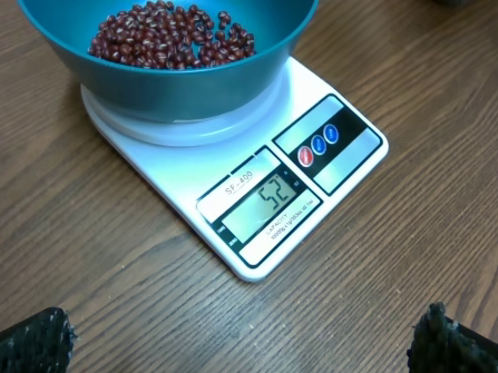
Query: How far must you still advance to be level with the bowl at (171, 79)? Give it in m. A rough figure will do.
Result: 0.10
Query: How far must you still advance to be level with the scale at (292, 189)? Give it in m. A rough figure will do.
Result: 0.15
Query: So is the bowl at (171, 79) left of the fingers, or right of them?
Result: left
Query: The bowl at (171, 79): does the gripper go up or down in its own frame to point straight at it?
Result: up
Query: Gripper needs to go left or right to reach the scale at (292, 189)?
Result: right
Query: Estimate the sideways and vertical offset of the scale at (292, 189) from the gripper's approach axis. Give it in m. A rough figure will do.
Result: right 0.03, then down 0.03
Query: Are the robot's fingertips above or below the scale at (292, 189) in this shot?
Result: below
